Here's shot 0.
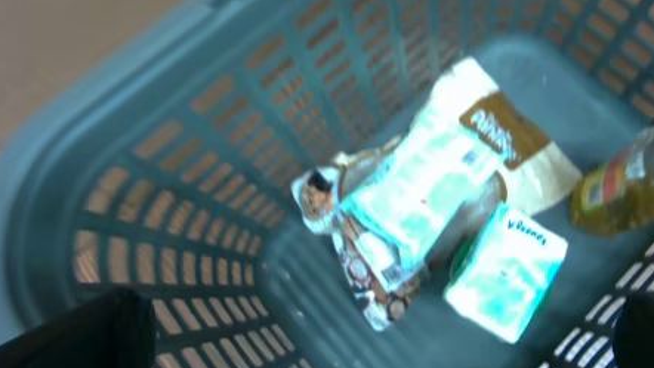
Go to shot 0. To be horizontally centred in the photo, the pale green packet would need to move left.
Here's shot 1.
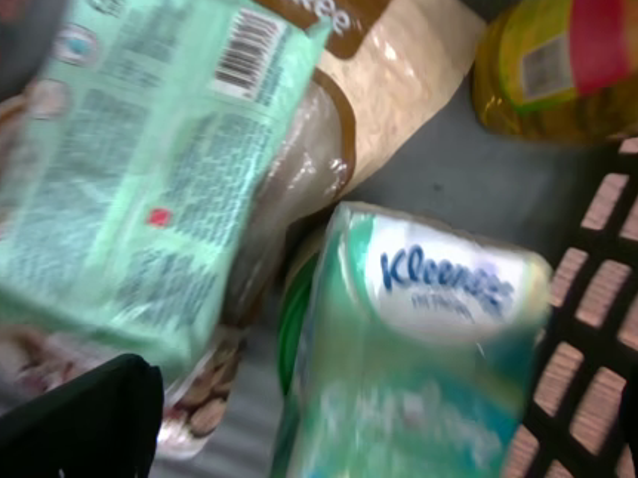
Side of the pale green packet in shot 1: left.
